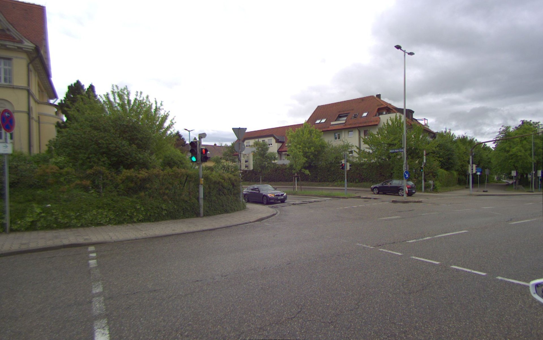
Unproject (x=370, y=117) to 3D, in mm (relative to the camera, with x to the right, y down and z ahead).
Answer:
(14708, -8000, 42246)

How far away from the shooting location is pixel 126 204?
29.8ft

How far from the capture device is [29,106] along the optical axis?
64.0ft

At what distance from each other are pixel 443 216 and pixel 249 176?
40.3 m

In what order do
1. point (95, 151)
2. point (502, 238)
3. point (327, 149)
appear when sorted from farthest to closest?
point (327, 149), point (95, 151), point (502, 238)

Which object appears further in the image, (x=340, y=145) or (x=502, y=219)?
(x=340, y=145)

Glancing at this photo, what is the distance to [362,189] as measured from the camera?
97.8 feet

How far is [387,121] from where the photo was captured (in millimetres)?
40527

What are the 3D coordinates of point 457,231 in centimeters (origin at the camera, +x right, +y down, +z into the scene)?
(515, 161, 782)

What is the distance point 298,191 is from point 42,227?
21.9 meters

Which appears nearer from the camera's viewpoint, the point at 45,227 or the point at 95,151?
the point at 45,227

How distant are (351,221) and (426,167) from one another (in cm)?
2675

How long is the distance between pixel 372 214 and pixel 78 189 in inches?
437

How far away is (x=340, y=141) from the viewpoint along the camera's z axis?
135 feet

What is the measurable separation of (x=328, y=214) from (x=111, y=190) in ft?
27.2

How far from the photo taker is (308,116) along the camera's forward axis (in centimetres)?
5282

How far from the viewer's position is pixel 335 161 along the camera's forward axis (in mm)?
38824

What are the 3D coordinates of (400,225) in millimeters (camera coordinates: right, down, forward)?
(4101, 1641, 9000)

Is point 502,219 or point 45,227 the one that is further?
point 502,219

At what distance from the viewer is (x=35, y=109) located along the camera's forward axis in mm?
21032

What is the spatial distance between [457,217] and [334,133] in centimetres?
4063

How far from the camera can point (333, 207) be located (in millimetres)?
14935

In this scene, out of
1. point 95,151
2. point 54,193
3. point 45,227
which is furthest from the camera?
point 95,151
